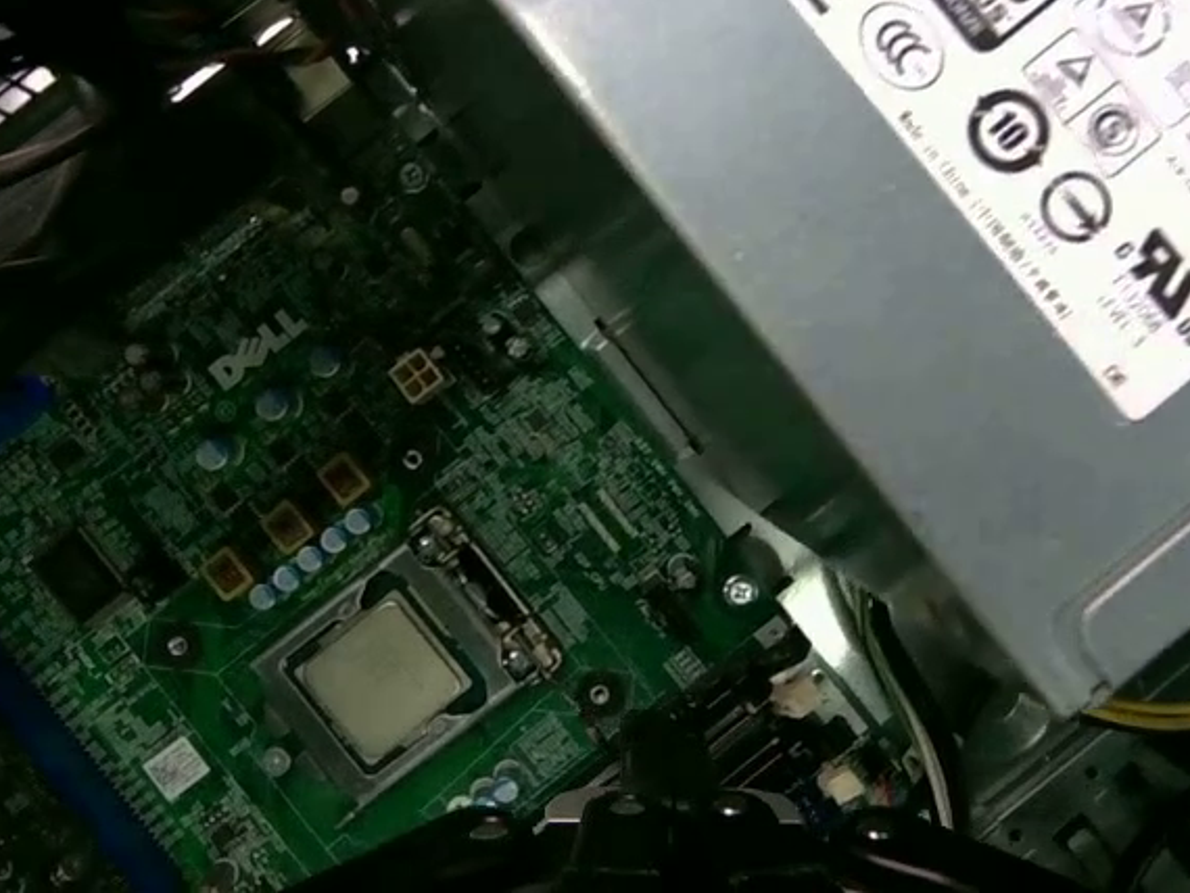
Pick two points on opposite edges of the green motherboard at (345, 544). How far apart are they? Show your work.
Actual size ~ 15.8 cm
Opposite edges: (82, 742), (590, 361)
Size in the image = sqrt((590 - 82)**2 + (742 - 361)**2) = 635 px
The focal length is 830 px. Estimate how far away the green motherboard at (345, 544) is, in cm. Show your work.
Depth = focal length * actual size / size in the image = 830 * 15.8 / 635 = 20.7 cm
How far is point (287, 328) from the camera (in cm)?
20.6
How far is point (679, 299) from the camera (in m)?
0.089
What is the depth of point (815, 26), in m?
0.066
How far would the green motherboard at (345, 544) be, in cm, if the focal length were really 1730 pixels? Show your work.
Depth = focal length * actual size / size in the image = 1730 * 15.8 / 635 = 43.0 cm
